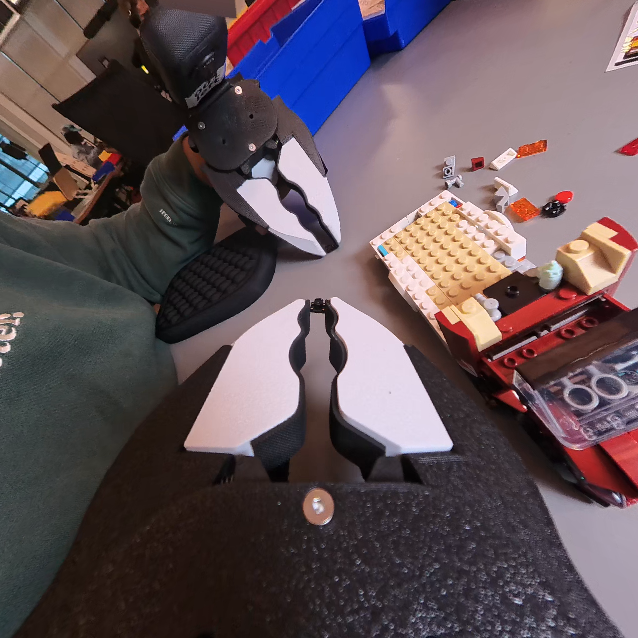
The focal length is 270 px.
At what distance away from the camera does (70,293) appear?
10.01 inches

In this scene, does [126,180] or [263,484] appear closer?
[263,484]

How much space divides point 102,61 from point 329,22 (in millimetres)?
5788

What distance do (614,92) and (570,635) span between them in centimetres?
29.4

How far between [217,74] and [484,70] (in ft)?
0.855

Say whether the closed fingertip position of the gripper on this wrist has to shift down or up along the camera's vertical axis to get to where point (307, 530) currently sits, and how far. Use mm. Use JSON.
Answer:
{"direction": "down", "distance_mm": 45}

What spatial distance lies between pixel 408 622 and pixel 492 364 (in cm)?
10.4

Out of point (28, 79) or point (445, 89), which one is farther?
point (28, 79)

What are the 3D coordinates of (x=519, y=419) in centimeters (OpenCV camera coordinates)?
(8.2, 4.1, 10.9)

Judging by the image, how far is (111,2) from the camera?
151.82 inches

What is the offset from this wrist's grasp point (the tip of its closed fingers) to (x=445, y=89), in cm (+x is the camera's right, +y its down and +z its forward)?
(13.6, -23.7, 14.3)

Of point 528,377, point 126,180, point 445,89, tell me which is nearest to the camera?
point 528,377

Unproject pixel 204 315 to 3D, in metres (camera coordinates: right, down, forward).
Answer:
(-0.123, -0.003, 0.288)

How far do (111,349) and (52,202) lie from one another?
3.913 meters

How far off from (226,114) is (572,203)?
250mm

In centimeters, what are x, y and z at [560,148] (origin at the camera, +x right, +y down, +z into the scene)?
(16.4, -11.6, 18.2)

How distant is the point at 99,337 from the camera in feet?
0.788

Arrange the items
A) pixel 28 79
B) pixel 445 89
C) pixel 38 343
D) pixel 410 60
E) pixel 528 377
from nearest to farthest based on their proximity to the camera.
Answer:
1. pixel 528 377
2. pixel 38 343
3. pixel 445 89
4. pixel 410 60
5. pixel 28 79

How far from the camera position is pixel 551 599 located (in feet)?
0.130

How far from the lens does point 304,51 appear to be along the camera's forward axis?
34.5cm

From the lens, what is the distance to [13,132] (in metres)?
4.560

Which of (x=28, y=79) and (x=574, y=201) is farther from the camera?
(x=28, y=79)

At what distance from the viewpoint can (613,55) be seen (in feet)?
0.641

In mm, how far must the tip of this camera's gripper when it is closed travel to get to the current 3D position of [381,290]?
76

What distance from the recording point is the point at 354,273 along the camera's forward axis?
22.5 centimetres

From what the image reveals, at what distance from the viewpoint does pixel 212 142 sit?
21.6 centimetres

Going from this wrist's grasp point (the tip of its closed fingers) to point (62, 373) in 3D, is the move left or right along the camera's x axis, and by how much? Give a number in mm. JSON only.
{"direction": "left", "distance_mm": 196}
